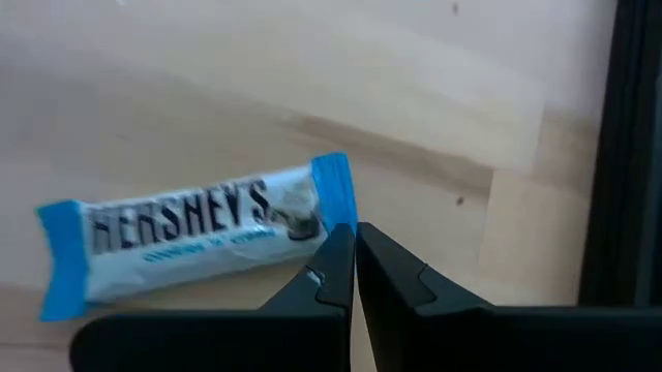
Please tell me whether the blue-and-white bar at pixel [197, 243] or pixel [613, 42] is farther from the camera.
pixel [613, 42]
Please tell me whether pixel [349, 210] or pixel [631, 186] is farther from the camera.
pixel [631, 186]
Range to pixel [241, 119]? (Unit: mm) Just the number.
116
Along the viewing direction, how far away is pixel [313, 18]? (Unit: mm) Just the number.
124
